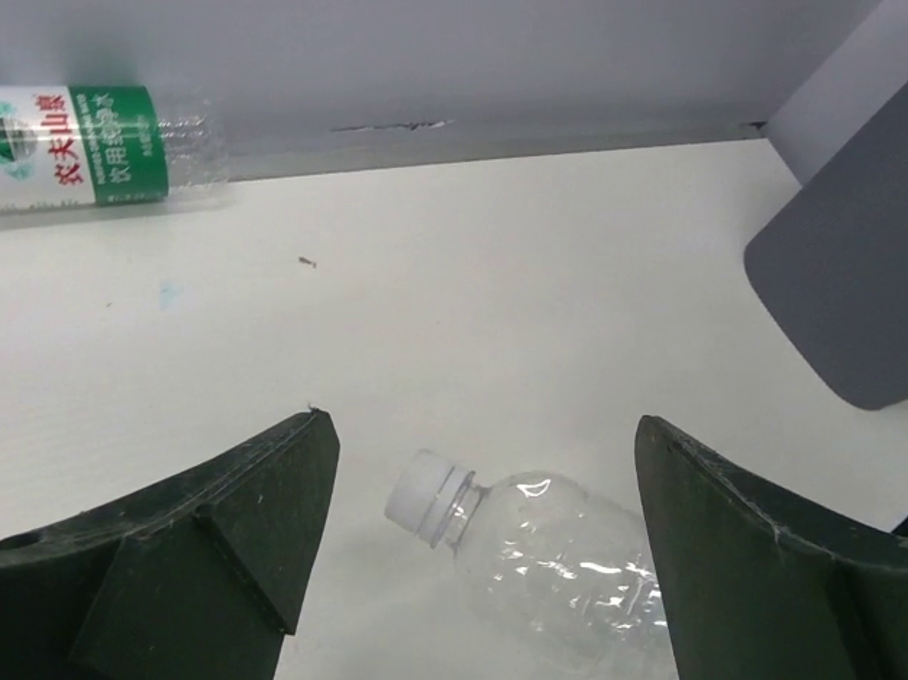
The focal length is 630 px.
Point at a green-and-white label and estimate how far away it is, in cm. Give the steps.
Location: (57, 145)
Edges: (53, 87), (53, 207)
Span in pixels = 207 - 87 = 120 px
True span ~ 6.2 cm
Depth = focal length * true span / span in pixels = 630 * 6.2 / 120 = 32.5 cm
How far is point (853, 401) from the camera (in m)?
0.552
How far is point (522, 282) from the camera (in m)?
0.473
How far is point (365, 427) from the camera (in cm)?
37.1
